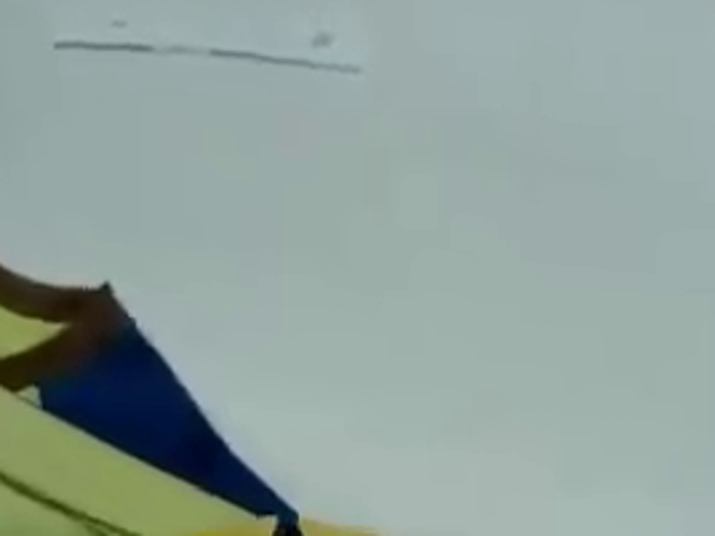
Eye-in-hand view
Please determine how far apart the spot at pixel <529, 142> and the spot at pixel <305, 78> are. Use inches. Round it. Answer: 6 inches
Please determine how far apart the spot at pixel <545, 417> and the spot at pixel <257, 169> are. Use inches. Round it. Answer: 8 inches
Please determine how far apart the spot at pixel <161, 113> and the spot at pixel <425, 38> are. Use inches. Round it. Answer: 8 inches
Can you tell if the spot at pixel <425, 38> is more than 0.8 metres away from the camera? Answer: No
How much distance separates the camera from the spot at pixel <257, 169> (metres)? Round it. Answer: 0.30 metres
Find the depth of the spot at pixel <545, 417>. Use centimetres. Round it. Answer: 20 centimetres
